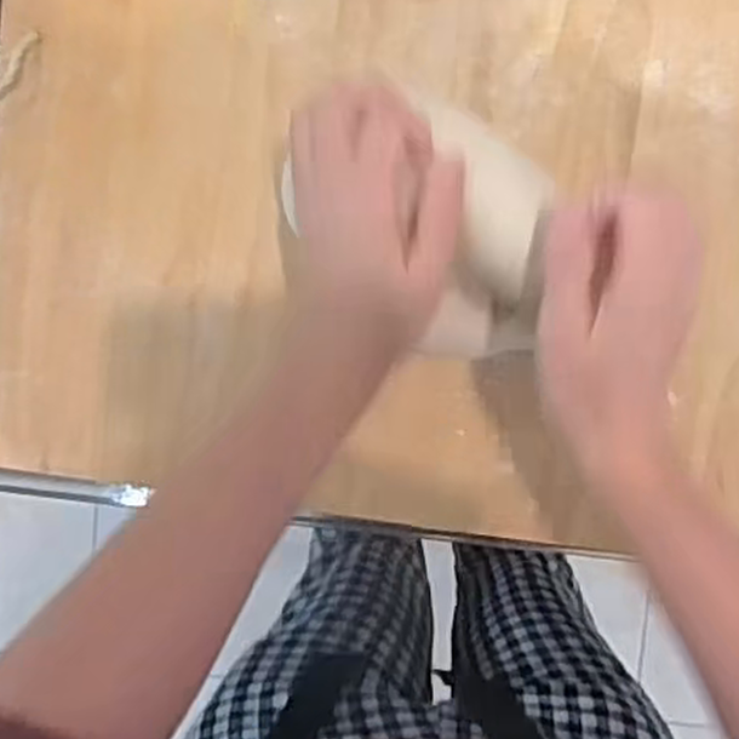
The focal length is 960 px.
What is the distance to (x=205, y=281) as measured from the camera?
1.880ft

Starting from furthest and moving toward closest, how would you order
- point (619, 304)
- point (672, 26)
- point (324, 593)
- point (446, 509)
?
point (324, 593) > point (446, 509) > point (672, 26) > point (619, 304)

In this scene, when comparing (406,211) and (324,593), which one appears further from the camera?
(324,593)

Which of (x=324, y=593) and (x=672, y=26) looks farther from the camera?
(x=324, y=593)

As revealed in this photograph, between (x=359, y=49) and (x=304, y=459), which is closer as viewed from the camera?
(x=304, y=459)

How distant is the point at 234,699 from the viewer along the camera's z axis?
0.657m

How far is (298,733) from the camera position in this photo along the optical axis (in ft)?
1.905

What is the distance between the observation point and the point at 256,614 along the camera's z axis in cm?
86.7

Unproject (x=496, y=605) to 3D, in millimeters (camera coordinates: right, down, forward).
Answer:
(108, 194, 812)

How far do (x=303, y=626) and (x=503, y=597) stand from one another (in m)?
0.177

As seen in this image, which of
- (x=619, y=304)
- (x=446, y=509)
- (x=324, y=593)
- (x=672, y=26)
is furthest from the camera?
(x=324, y=593)

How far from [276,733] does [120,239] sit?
30.4cm

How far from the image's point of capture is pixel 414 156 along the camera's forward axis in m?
0.432

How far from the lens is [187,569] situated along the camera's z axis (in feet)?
1.275

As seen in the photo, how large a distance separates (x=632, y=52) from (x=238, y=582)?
361 millimetres

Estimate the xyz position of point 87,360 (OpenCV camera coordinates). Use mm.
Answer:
(-166, -8, 584)

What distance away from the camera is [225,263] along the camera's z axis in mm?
571

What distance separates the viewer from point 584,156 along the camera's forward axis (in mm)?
543

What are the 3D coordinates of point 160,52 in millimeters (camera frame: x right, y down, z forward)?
(-121, -186, 553)

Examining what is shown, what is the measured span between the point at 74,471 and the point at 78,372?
0.196 ft

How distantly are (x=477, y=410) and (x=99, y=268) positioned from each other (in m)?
0.239

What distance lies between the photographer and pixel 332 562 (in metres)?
0.877

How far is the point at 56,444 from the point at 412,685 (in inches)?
12.61
